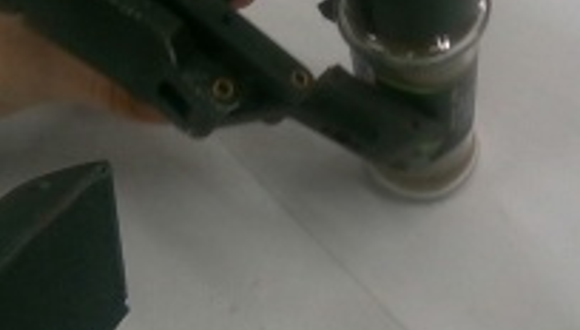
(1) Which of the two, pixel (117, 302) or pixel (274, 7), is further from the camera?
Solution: pixel (274, 7)
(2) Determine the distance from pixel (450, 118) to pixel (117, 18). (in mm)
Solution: 94 mm
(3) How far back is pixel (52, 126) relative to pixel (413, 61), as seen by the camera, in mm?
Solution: 115 mm
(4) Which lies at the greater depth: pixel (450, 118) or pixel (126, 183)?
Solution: pixel (126, 183)
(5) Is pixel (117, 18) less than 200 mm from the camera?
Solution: yes
